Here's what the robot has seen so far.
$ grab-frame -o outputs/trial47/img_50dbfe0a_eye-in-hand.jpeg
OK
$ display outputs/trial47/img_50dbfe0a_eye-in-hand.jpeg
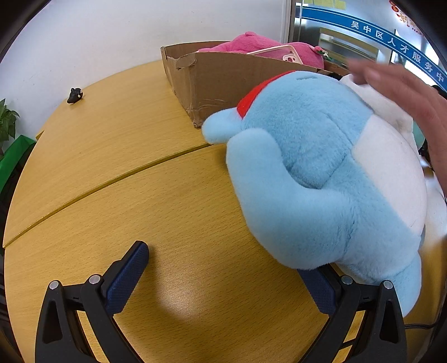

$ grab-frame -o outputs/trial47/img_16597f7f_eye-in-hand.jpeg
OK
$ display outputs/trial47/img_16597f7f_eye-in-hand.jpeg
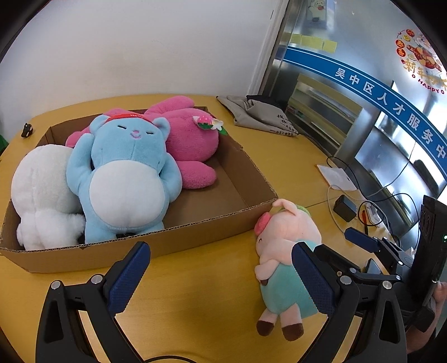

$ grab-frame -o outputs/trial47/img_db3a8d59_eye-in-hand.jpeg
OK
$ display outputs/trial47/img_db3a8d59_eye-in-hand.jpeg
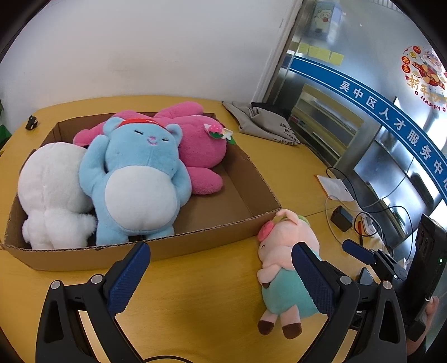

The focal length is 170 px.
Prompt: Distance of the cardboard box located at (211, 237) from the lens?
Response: 23.4 cm

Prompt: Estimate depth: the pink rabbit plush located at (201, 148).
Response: 32.6 cm

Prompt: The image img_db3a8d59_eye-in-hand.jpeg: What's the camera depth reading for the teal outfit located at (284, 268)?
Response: 20.5 cm

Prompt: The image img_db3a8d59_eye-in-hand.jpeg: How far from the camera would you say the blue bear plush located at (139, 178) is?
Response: 19.0 cm

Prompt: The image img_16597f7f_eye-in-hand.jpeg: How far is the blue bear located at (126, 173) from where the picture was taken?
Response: 17.8 cm

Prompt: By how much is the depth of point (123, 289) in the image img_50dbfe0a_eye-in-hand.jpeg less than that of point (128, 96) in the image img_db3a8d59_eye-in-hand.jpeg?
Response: 58.3 cm

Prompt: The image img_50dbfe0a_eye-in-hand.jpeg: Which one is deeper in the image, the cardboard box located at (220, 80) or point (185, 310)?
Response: the cardboard box located at (220, 80)

